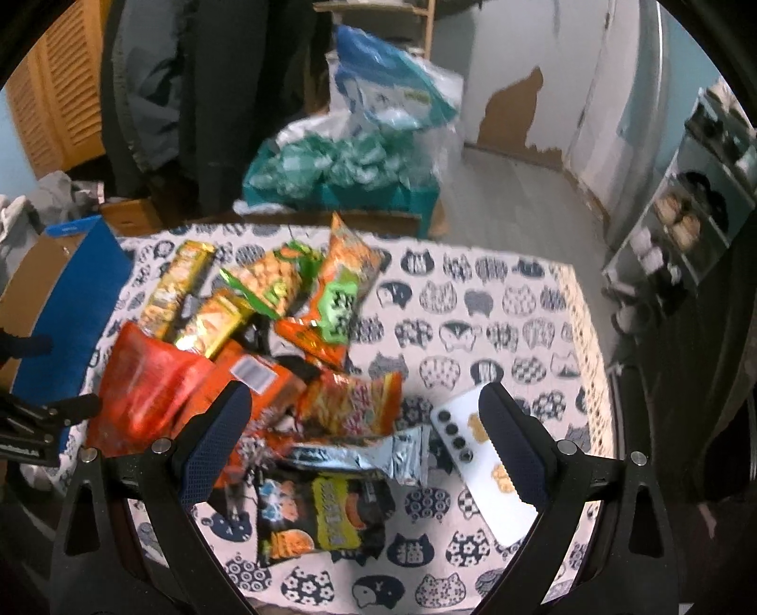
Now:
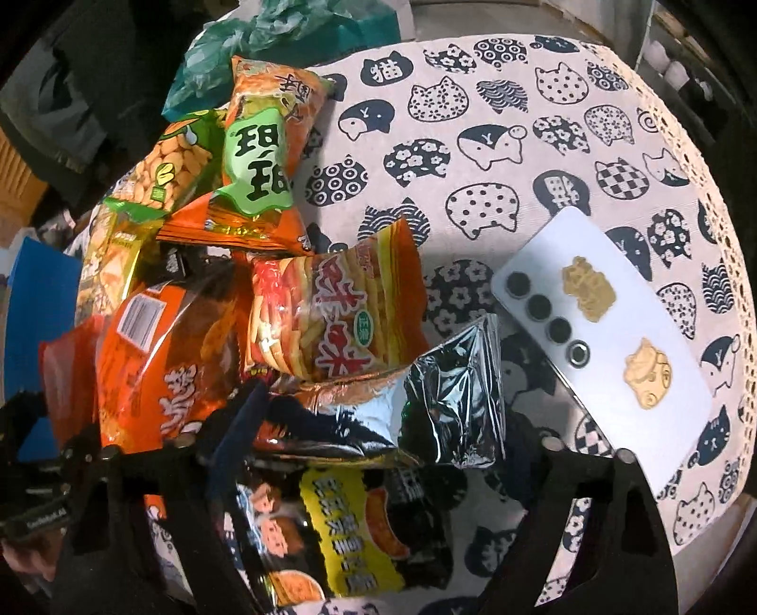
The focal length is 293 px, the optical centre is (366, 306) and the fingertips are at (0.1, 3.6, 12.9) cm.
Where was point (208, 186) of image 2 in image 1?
[300, 306]
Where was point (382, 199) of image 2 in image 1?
[388, 351]
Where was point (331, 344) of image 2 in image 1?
[352, 419]
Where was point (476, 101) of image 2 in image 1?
[460, 304]
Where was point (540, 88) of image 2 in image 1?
[503, 302]
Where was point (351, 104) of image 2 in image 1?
[389, 279]
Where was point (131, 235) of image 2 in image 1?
[234, 306]
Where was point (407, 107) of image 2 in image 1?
[420, 296]
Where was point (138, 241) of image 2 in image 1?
[239, 314]
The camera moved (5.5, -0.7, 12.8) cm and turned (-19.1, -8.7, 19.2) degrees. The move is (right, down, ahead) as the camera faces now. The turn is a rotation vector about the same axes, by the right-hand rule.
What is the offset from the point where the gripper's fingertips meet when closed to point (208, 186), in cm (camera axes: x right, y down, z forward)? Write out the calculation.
Same point in image 1: (300, 306)
Lens distortion: too large to triangulate
Depth ≈ 14.1 cm
Right of the camera ≈ -9.1 cm
Down from the camera ≈ -6.9 cm
Offset = (right, down, depth) - fingertips = (-9.1, -6.9, 14.1) - (0.1, 3.6, 12.9) = (-9.2, -10.5, 1.2) cm
Would closing now pinch that exact spot? no
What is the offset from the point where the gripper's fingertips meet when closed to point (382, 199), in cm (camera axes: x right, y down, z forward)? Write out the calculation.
Same point in image 1: (388, 351)
Lens distortion: small
Without the rotation = (388, 351) rotated by (19.1, 8.7, -19.2) degrees = (431, 236)
Disparity in x = 431 - 382 = 49 px
Pixels from centre = 431 - 366 = 65 px
Depth = (focal length * move right - pixels from centre * move ahead) / disparity = (293 * 5.5 - 65 * 12.8) / 49 = (1611.5 - 832) / 49 = 779.5 / 49 = 15.9 cm
Right of the camera ≈ 1.0 cm
Down from the camera ≈ -6.1 cm
Offset = (right, down, depth) - fingertips = (1.0, -6.1, 15.9) - (0.1, 3.6, 12.9) = (0.9, -9.7, 3.0) cm
Would closing now pinch that exact spot? no
